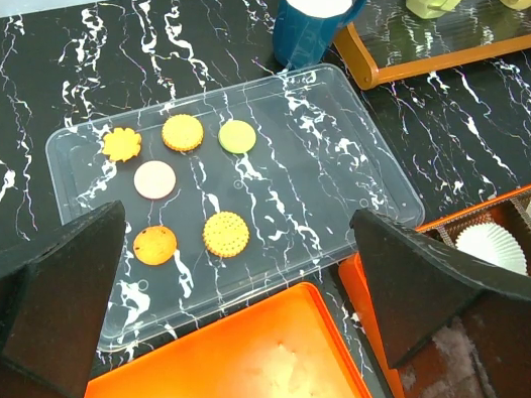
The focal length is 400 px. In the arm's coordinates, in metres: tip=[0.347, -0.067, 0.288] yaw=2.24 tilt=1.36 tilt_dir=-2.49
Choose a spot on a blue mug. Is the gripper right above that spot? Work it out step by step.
Blue mug: at (318, 3)
Going straight down, the gripper lands at: (213, 315)
Gap right in the image ≈ 0.097 m
Gap up in the image ≈ 0.318 m
Image right, in the arm's axes = (cos(yaw), sin(yaw)) = (cos(2.24), sin(2.24)) = (-0.620, 0.784)
Image up, in the arm's axes = (-sin(yaw), cos(yaw)) = (-0.784, -0.620)
Move = gap right × image right + gap up × image up = 0.097 × (-0.620, 0.784) + 0.318 × (-0.784, -0.620) = (-0.309, -0.121) m
New position = tip + move = (0.347, -0.067) + (-0.309, -0.121) = (0.038, -0.188) m
Length of the move = √((-0.309)² + (-0.121)²) = 0.332 m
Lined up (within 0.02 m)? 0.332 ≥ 0.02, so no
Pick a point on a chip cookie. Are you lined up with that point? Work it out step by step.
Chip cookie: at (154, 243)
Going straight down, the gripper lands at: (213, 315)
Gap right in the image ≈ -0.064 m
Gap up in the image ≈ 0.067 m
Image right, in the arm's axes = (cos(yaw), sin(yaw)) = (cos(2.24), sin(2.24)) = (-0.620, 0.784)
Image up, in the arm's axes = (-sin(yaw), cos(yaw)) = (-0.784, -0.620)
Move = gap right × image right + gap up × image up = -0.064 × (-0.620, 0.784) + 0.067 × (-0.784, -0.620) = (-0.013, -0.092) m
New position = tip + move = (0.347, -0.067) + (-0.013, -0.092) = (0.334, -0.159) m
Length of the move = √((-0.013)² + (-0.092)²) = 0.093 m
Lined up (within 0.02 m)? 0.093 ≥ 0.02, so no
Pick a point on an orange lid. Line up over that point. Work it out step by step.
Orange lid: at (278, 351)
Going straight down, the gripper lands at: (213, 315)
Gap right in the image ≈ 0.066 m
Gap up in the image ≈ -0.031 m
Image right, in the arm's axes = (cos(yaw), sin(yaw)) = (cos(2.24), sin(2.24)) = (-0.620, 0.784)
Image up, in the arm's axes = (-sin(yaw), cos(yaw)) = (-0.784, -0.620)
Move = gap right × image right + gap up × image up = 0.066 × (-0.620, 0.784) + (-0.031) × (-0.784, -0.620) = (-0.017, 0.071) m
New position = tip + move = (0.347, -0.067) + (-0.017, 0.071) = (0.330, 0.004) m
Length of the move = √((-0.017)² + 0.071²) = 0.073 m
Lined up already (within 0.02 m)? 0.073 ≥ 0.02, so no
